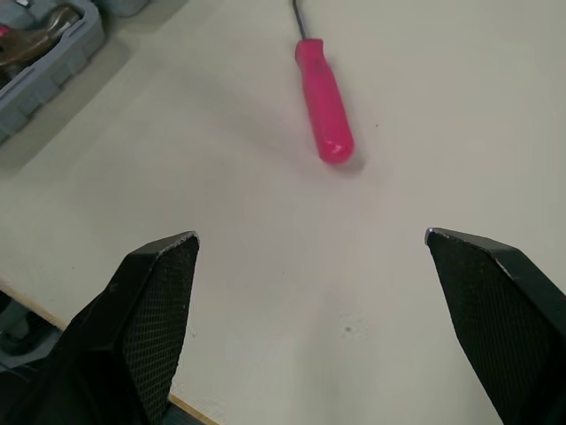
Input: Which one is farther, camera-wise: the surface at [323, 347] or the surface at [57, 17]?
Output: the surface at [57, 17]
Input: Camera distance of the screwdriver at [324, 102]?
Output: 203 mm
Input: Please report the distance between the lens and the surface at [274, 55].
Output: 231 mm
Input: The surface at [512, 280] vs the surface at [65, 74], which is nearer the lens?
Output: the surface at [512, 280]
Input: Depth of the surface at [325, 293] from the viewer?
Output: 183 mm
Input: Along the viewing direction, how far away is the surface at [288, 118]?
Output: 217 mm
